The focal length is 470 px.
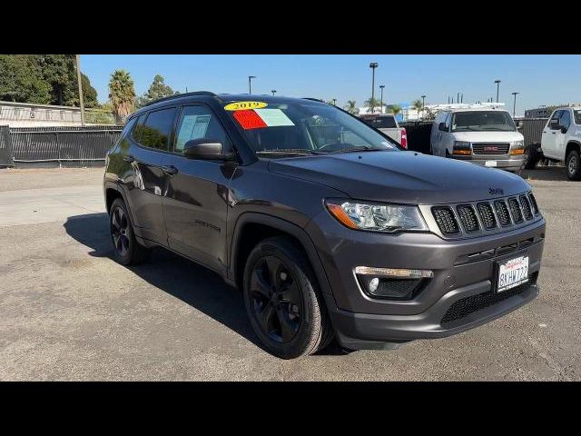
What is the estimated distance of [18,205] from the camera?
9.95 m

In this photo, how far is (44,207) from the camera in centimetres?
962

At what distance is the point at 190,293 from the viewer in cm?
441

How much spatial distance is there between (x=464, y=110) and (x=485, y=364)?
433 inches

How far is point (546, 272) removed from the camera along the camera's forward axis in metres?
4.77

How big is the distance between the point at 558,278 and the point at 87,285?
4.63 meters

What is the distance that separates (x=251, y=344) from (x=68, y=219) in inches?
244

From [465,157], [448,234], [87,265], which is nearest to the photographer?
[448,234]

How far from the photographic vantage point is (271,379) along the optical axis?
2863 mm

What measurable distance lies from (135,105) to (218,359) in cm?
7035

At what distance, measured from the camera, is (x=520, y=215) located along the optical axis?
114 inches

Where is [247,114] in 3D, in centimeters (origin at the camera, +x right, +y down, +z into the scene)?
(-33, -79, 364)

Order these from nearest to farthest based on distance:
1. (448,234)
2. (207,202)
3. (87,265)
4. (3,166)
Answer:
(448,234), (207,202), (87,265), (3,166)

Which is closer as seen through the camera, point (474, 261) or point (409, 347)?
point (474, 261)

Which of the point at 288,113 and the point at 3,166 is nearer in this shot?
the point at 288,113

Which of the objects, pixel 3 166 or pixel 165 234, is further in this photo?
pixel 3 166

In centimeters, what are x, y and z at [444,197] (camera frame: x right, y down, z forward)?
(83, -11, 255)

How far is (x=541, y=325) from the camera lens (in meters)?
3.56

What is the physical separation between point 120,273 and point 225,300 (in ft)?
5.03

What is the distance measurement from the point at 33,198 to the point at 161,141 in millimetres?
8127

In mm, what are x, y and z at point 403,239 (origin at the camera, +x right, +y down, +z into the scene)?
(583, 110, 2445)

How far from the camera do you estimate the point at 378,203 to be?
99.0 inches

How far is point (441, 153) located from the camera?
12680 mm
